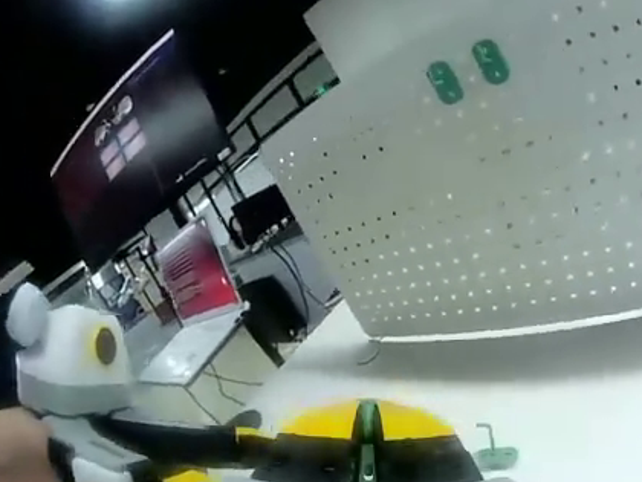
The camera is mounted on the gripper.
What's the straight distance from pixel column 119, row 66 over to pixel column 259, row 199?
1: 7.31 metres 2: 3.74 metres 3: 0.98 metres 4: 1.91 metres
4
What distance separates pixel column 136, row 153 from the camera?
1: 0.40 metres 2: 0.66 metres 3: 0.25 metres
2
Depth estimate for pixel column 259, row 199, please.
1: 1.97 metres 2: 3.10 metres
2
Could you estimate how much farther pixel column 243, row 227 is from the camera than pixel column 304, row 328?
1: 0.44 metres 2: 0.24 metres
1
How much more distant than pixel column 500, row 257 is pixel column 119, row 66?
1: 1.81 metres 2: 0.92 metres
1
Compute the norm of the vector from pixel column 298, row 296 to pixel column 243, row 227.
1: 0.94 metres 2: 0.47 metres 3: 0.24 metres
1
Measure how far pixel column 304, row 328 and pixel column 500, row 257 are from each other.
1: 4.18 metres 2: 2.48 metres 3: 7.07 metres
2
